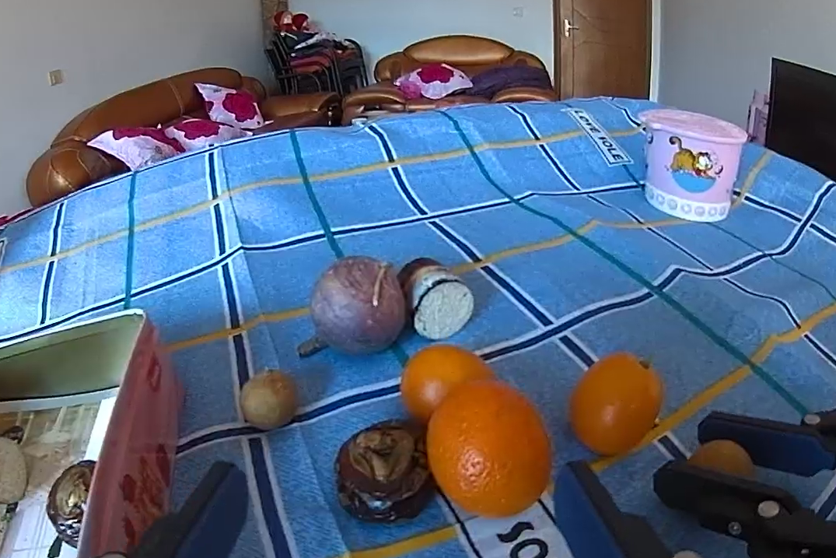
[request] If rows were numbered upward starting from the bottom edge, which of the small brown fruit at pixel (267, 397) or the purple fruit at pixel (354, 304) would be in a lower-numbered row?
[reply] the small brown fruit
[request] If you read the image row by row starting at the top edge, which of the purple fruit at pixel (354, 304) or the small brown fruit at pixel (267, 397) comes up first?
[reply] the purple fruit
